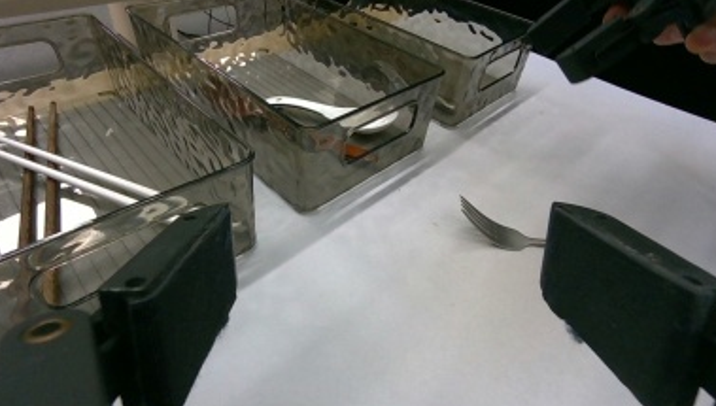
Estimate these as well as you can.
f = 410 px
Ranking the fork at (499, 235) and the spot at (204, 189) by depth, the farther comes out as the fork at (499, 235).
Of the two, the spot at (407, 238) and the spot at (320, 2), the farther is the spot at (320, 2).
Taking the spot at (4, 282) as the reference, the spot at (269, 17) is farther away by 301 millimeters.
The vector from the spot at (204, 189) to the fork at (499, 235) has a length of 210 millimeters.
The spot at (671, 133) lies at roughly 464 millimeters from the camera.
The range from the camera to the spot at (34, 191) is 286 millimeters.
